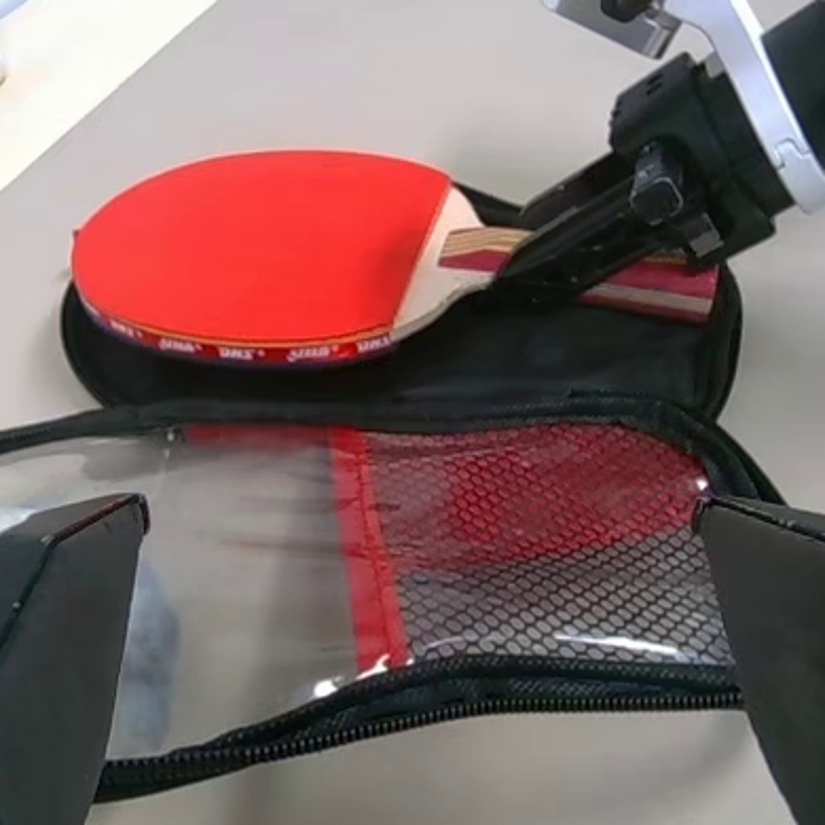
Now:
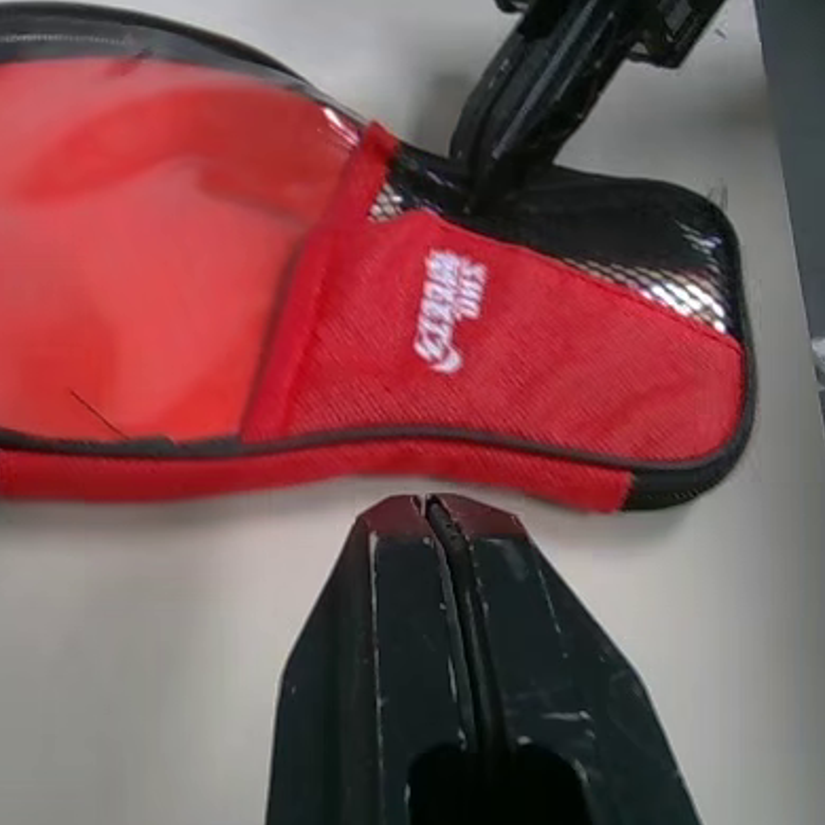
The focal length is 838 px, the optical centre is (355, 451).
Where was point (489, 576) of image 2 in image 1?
on the gripper
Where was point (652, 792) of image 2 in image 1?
on the gripper
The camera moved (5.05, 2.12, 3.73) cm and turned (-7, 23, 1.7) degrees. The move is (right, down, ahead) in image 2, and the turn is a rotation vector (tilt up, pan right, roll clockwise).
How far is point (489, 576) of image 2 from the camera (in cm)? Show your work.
Match in image 1: it moves with the camera, so can't triangulate
Depth ~ 7.2 cm
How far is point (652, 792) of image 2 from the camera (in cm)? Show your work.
Match in image 1: it moves with the camera, so can't triangulate
Depth ~ 5.8 cm
